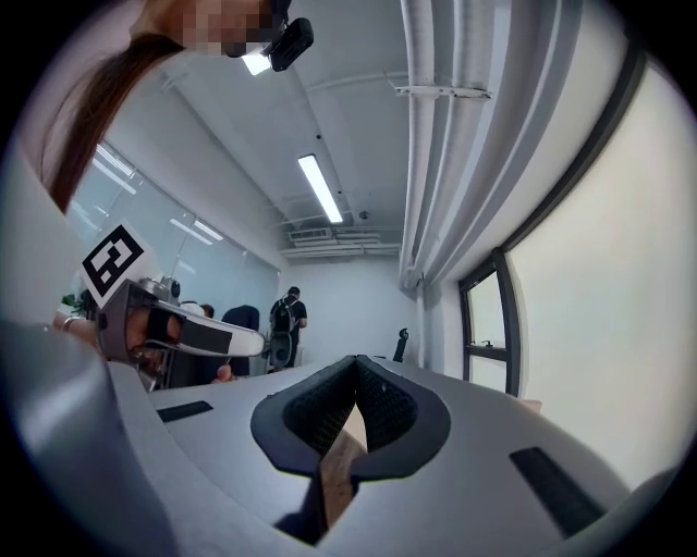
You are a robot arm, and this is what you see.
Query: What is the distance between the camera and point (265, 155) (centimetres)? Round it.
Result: About 201 centimetres.
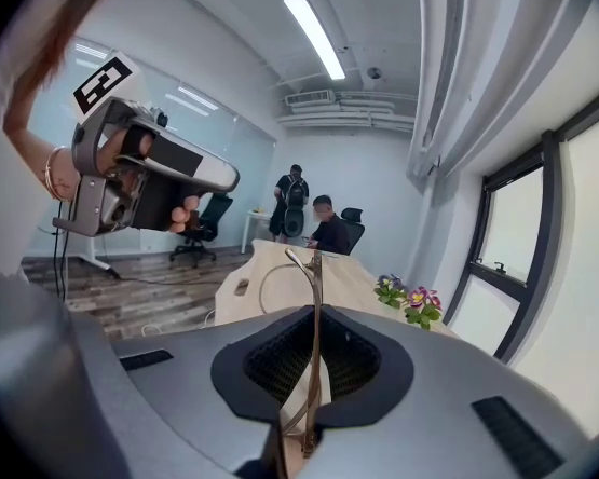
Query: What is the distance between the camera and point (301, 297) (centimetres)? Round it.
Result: About 53 centimetres.
